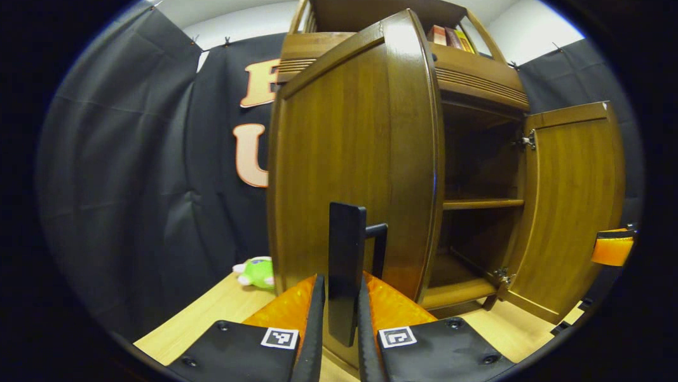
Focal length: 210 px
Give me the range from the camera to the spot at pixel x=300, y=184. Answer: 29.2 cm
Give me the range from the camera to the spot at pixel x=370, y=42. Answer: 18.0 cm
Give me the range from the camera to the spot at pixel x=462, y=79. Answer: 28.8 cm
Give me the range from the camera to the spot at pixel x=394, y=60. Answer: 15.9 cm
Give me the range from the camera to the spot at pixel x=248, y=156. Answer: 83.7 cm
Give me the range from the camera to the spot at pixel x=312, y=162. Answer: 27.2 cm
